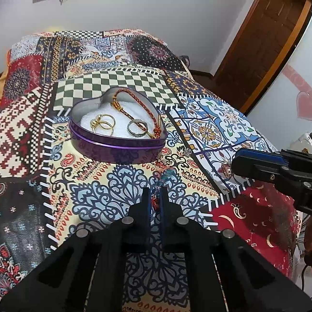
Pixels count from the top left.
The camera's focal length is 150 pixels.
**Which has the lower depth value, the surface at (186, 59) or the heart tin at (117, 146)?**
The heart tin at (117, 146).

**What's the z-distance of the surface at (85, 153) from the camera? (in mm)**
131 millimetres.

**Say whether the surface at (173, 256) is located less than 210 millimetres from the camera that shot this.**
Yes.

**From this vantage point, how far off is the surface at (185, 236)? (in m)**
0.069 metres.

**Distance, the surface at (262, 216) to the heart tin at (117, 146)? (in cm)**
16.5 centimetres.

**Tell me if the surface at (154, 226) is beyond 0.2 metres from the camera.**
No.

